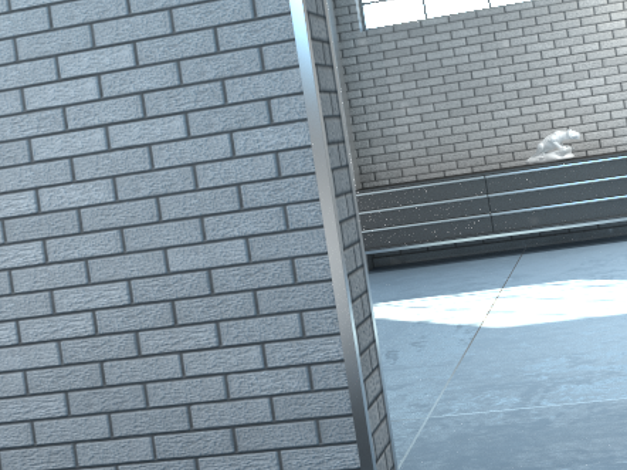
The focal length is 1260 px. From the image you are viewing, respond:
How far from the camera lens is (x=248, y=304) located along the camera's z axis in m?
3.43

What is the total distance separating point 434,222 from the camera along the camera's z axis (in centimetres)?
1011

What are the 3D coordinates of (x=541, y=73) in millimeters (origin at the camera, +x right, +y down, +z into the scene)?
(1878, -1334, 10324)

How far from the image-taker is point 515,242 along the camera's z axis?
34.5 ft

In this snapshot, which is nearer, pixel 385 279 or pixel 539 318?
pixel 539 318

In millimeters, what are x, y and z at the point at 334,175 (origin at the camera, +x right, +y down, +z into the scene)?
(56, -163, 3418)

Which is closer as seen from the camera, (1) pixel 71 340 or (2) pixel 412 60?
(1) pixel 71 340

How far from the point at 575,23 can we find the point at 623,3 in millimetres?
412

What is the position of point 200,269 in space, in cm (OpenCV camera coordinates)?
(-31, 9, 345)

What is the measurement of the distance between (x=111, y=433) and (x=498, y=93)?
24.2ft

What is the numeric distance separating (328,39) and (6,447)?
58.3 inches

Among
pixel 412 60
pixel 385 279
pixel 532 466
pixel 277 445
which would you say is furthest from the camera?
pixel 412 60

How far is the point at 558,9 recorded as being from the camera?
33.6ft

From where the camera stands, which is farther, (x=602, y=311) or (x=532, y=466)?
(x=602, y=311)

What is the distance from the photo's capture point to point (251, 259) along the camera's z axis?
11.2ft

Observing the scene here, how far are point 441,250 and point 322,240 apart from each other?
737 cm

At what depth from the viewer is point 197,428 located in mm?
3496

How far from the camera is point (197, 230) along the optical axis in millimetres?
3439

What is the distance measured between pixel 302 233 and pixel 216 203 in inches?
10.0

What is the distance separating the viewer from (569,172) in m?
9.84

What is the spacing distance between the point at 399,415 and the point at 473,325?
1.98 metres

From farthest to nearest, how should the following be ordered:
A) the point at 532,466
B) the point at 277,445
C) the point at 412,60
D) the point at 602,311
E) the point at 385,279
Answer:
the point at 412,60 > the point at 385,279 > the point at 602,311 > the point at 532,466 > the point at 277,445

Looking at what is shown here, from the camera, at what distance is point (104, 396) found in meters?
3.55
